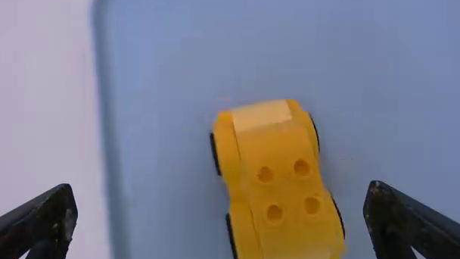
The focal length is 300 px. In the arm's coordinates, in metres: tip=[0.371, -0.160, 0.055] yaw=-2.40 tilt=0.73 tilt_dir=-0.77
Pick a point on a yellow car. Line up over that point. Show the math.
Yellow car: at (284, 166)
Where the gripper would land: (227, 189)
Gap right in the picture ≈ 0.027 m
Gap up in the picture ≈ 0.010 m
Picture right, in the arm's axes = (cos(yaw), sin(yaw)) = (cos(-2.40), sin(-2.40)) = (-0.737, -0.675)
Picture up, in the arm's axes = (-sin(yaw), cos(yaw)) = (0.675, -0.737)
Move = gap right × picture right + gap up × picture up = 0.027 × (-0.737, -0.675) + 0.010 × (0.675, -0.737) = (-0.013, -0.026) m
Goal = tip + move = (0.371, -0.160) + (-0.013, -0.026) = (0.358, -0.186) m
Distance to move = √((-0.013)² + (-0.026)²) = 0.029 m
Lined up before the move (within 0.02 m)? 0.029 ≥ 0.02, so no
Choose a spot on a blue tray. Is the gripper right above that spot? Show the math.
Blue tray: at (157, 63)
Where the gripper would land: (227, 189)
Gap right in the picture ≈ -0.048 m
Gap up in the picture ≈ 0.082 m
Picture right, in the arm's axes = (cos(yaw), sin(yaw)) = (cos(-2.40), sin(-2.40)) = (-0.737, -0.675)
Picture up, in the arm's axes = (-sin(yaw), cos(yaw)) = (0.675, -0.737)
Move = gap right × picture right + gap up × picture up = -0.048 × (-0.737, -0.675) + 0.082 × (0.675, -0.737) = (0.091, -0.028) m
Goal = tip + move = (0.371, -0.160) + (0.091, -0.028) = (0.462, -0.188) m
Distance to move = √(0.091² + (-0.028)²) = 0.095 m
Lined up (within 0.02 m)? 0.095 ≥ 0.02, so no
